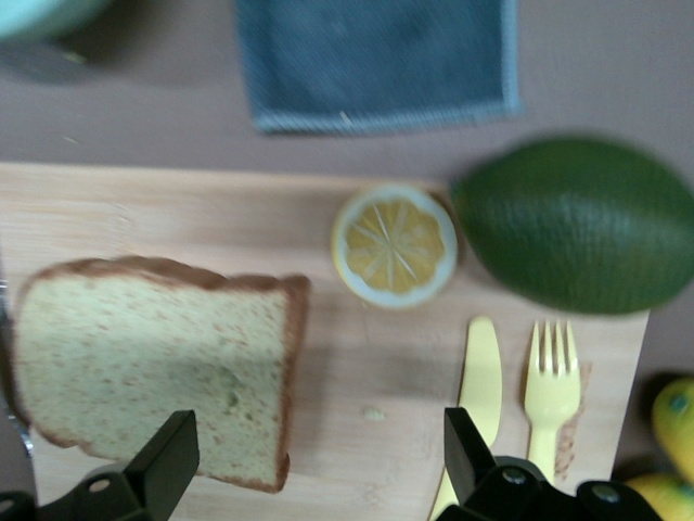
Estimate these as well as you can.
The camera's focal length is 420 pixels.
Of the surface at column 449, row 419 and the surface at column 124, row 217, the more distant from the viewpoint is the surface at column 124, row 217.
The range from the camera to the surface at column 445, row 124 is 19.7 centimetres.
In camera coordinates, the surface at column 188, row 478 has a depth of 13.9 centimetres.
From where the picture was taken, the surface at column 668, row 56 is about 18.4 centimetres away.
From where the picture was taken, the surface at column 313, row 455 is about 23.4 centimetres away.
